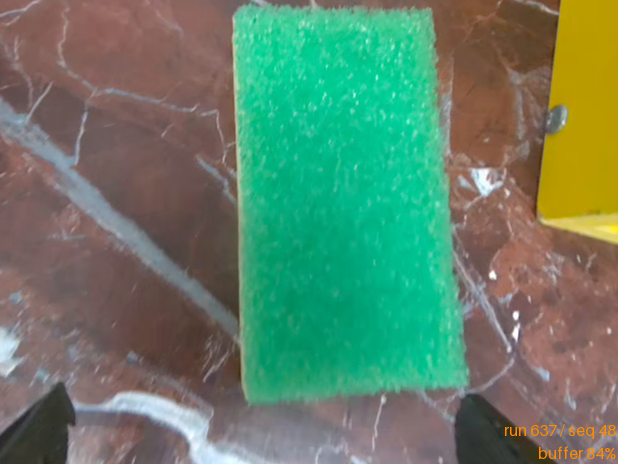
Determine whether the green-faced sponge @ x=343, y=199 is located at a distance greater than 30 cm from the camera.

Nope

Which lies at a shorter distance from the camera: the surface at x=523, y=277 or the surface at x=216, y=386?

The surface at x=216, y=386

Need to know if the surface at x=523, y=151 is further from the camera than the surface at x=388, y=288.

Yep

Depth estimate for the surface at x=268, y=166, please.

Approximately 12.5 cm

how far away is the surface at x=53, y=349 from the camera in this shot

Approximately 12.9 cm

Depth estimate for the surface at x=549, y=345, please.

Approximately 16.8 cm

